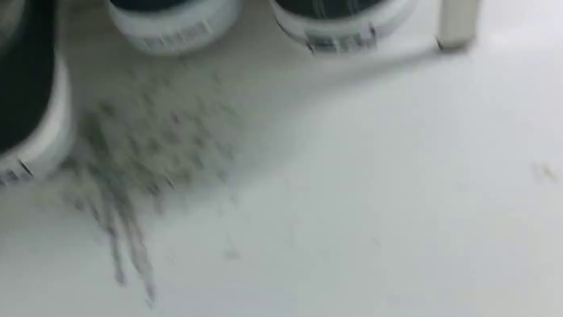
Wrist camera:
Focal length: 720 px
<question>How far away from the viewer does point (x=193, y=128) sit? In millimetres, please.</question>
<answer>427</answer>
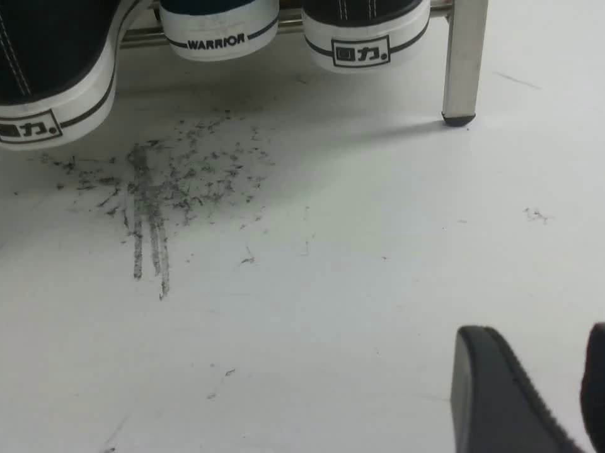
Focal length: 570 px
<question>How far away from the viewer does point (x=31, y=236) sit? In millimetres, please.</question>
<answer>342</answer>
